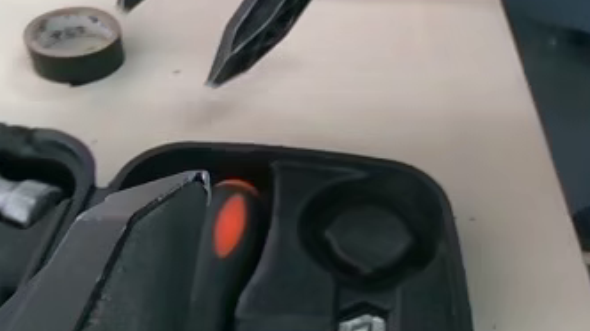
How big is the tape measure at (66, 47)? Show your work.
Actual size ≈ 4.6 cm
Endpoints: (30, 55), (119, 37)
Apparent size = √((119 - 30)² + (55 - 37)²) = 91 px
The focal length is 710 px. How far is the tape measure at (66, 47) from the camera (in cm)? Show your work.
Depth = focal length · actual size / apparent size = 710 · 4.6 / 91 = 35.9 cm
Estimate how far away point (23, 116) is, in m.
0.356
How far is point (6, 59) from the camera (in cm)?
38.9
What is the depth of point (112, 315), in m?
0.069
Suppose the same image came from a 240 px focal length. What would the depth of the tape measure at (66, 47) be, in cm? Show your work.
Depth = focal length · actual size / apparent size = 240 · 4.6 / 91 = 12.1 cm
